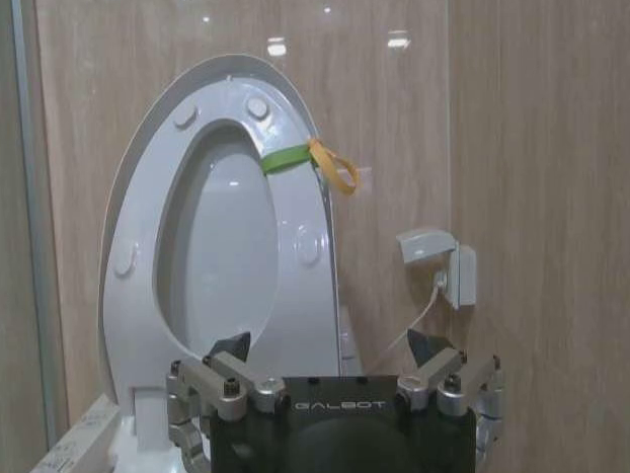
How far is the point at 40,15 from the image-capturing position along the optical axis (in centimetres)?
87.1

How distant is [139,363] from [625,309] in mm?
639

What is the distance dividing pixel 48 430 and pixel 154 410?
60.0 centimetres

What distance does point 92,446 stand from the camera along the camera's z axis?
51.6 centimetres

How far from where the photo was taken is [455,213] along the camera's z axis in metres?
0.80

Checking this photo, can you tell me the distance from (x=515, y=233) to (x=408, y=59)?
0.46 meters

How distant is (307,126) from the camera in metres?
0.56

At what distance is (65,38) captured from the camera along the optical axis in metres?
0.89

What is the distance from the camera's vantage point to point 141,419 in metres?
0.54

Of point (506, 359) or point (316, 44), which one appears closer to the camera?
point (506, 359)

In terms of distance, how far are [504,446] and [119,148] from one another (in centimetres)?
103.5

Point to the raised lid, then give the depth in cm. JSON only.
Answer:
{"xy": [219, 236], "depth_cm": 58.4}

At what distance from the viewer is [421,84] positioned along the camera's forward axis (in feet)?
2.72

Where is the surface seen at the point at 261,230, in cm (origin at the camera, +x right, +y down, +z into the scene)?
(-9.4, -0.9, 57.4)

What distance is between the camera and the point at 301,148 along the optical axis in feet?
1.77

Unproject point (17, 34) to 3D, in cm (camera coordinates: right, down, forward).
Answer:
(-75.5, -38.3, 82.8)

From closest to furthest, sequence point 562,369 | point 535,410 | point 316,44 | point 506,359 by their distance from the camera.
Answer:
point 562,369 < point 535,410 < point 506,359 < point 316,44

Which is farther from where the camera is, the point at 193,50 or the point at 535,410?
the point at 193,50
